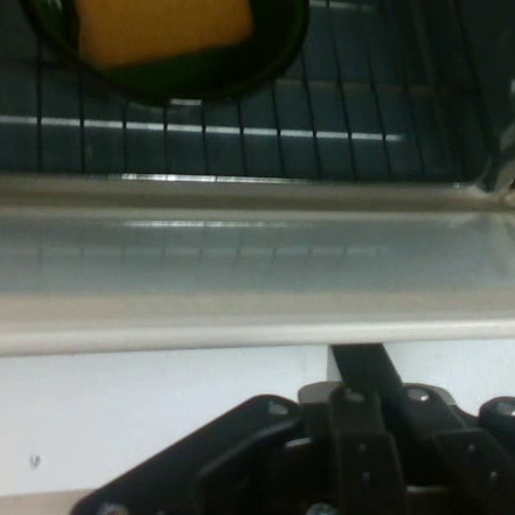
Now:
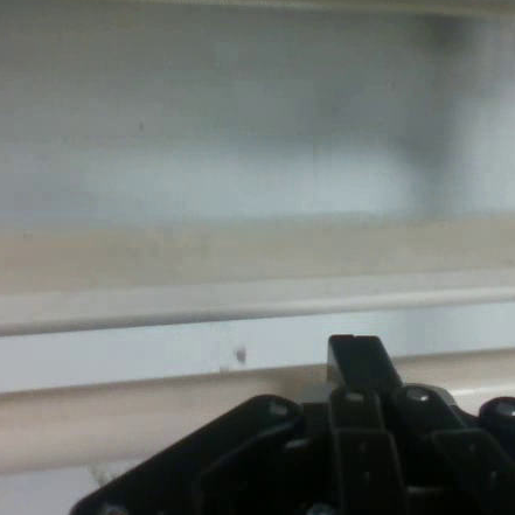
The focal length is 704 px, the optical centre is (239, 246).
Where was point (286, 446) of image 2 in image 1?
moved
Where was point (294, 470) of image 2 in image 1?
moved
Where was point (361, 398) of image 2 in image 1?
on the gripper
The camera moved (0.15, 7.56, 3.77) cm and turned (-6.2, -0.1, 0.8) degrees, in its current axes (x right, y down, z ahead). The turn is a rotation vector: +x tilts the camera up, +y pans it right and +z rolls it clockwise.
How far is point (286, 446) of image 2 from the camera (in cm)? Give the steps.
Same point in image 1: it moved, so can't triangulate
Depth ~ 12.7 cm
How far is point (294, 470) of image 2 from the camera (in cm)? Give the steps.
Same point in image 1: it moved, so can't triangulate
Depth ~ 12.9 cm
